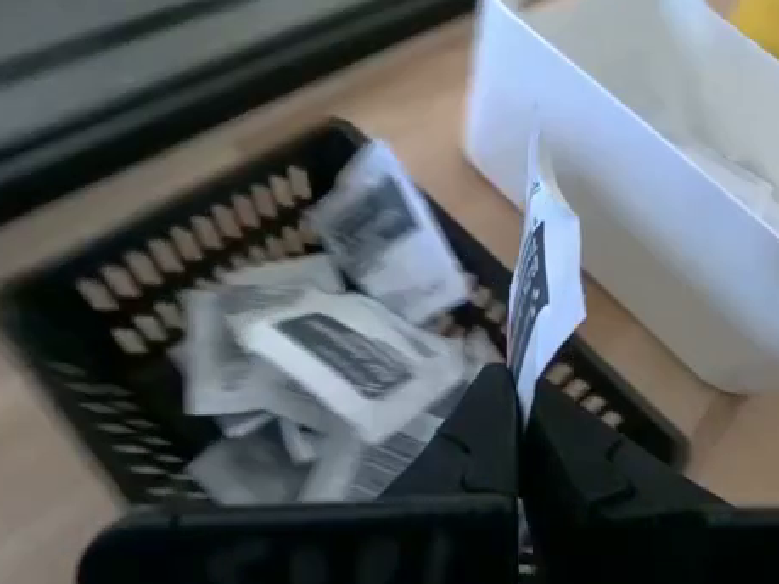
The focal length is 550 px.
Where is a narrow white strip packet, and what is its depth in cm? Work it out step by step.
Position in the image: (372, 219)
Edge pixels: (341, 172), (435, 313)
Span in pixels = √((435 − 341)² + (313 − 172)²) = 169 px
True span ≈ 5.6 cm
Distance = focal length × true span / span in pixels = 550 × 5.6 / 169 = 18.2 cm
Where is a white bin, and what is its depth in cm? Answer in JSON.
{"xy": [776, 289], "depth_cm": 17.3}
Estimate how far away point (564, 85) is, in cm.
18.6
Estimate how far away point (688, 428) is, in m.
0.217
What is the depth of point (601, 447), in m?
0.072
